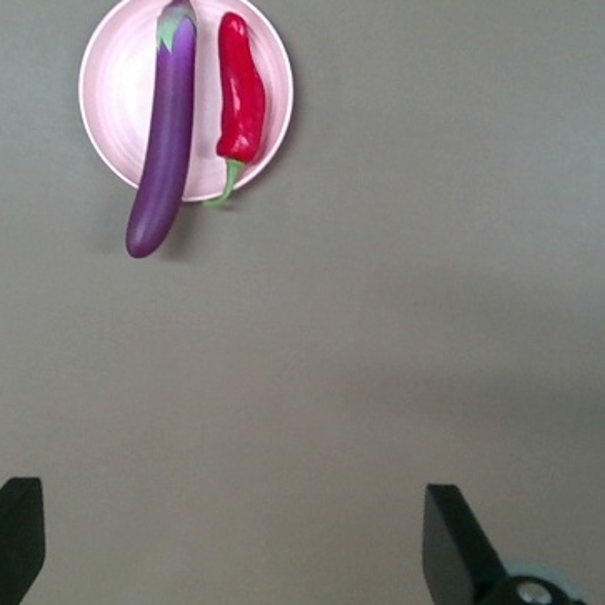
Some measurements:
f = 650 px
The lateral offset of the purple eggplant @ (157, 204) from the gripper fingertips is 9.4 cm to the left.
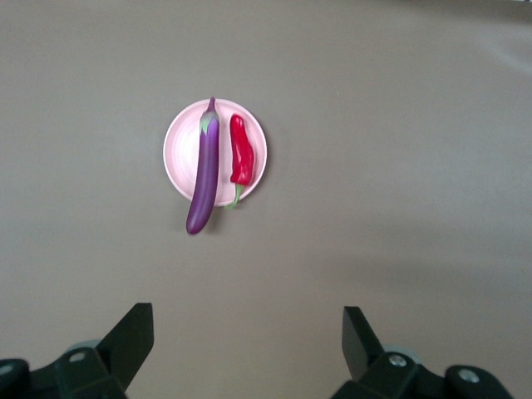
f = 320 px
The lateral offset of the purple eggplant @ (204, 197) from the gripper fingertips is 10.6 cm to the left.
